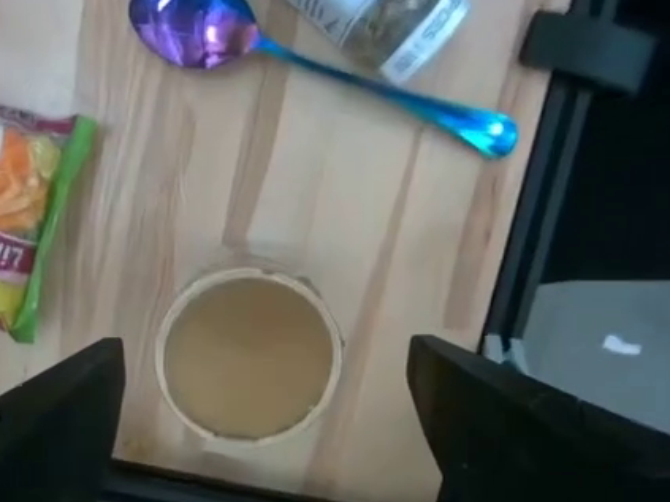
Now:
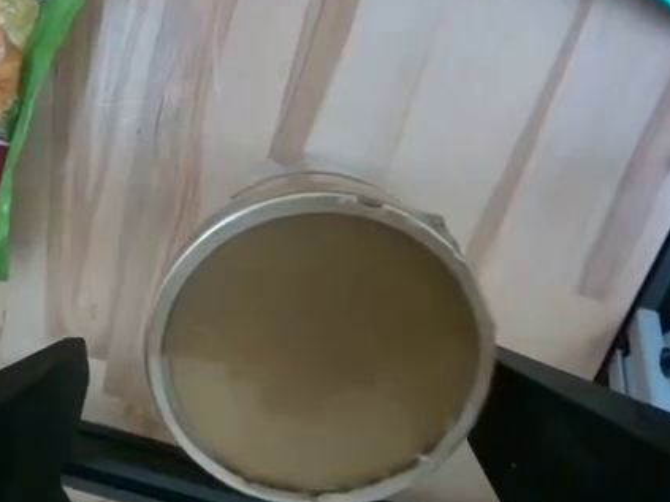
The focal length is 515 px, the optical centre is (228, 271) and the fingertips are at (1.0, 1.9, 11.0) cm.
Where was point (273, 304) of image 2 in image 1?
[225, 331]
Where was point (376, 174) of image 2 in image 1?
[297, 251]
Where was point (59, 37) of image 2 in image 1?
[74, 171]
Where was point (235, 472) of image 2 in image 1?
[210, 430]
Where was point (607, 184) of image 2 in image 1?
[450, 249]
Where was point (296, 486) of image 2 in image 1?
[244, 435]
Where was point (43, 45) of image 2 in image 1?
[63, 176]
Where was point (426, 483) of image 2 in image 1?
[329, 469]
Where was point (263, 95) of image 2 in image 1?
[215, 202]
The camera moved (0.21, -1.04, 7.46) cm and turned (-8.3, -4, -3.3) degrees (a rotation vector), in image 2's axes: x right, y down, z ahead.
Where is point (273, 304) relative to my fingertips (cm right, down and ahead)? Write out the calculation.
Match in image 1: (225, 331)
Lens distortion: small
Without the rotation = (225, 331) rotated by (8.3, 4, 3.3) degrees = (260, 257)
Disparity in y = 257 - 304 = -47 px
Pixels from centre = 257 - 271 = -14 px
Depth = (focal length × move down - pixels from centre × move ahead) / disparity = (515 × (-1.04) - (-14) × 7.46) / (-47) = (-535.6 - (-104.44)) / (-47) = -431.16 / (-47) = 9.2 cm
Right of the camera = (x - centre x) × depth / focal length = (273 - 228) × 9.2 / 515 = 0.8 cm
Down from the camera = (y - centre y) × depth / focal length = (304 - 271) × 9.2 / 515 = 0.6 cm
From the fingertips = (right, down, depth) - fingertips = (0.8, 0.6, 9.2) - (1.0, 1.9, 11.0) = (-0.2, -1.3, -1.8) cm
Between the fingers? no
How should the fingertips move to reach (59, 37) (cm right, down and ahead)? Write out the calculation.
Match in image 1: (74, 171)
Lens distortion: small
Without the rotation = (74, 171) rotated by (8.3, 4, 3.3) degrees = (115, 85)
Disparity in x = 115 - 59 = 56 px
Pixels from centre = 115 - 228 = -113 px
Depth = (focal length × move right - pixels from centre × move ahead) / disparity = (515 × 0.21 - (-113) × 7.46) / 56 = (108.15 - (-842.98)) / 56 = 951.13 / 56 = 17.0 cm
Right of the camera = (x - centre x) × depth / focal length = (59 - 228) × 17.0 / 515 = -5.6 cm
Down from the camera = (y - centre y) × depth / focal length = (37 - 271) × 17.0 / 515 = -7.7 cm
From the fingertips = (right, down, depth) - fingertips = (-5.6, -7.7, 17.0) - (1.0, 1.9, 11.0) = (-6.6, -9.6, 6.0) cm
Between the fingers? no
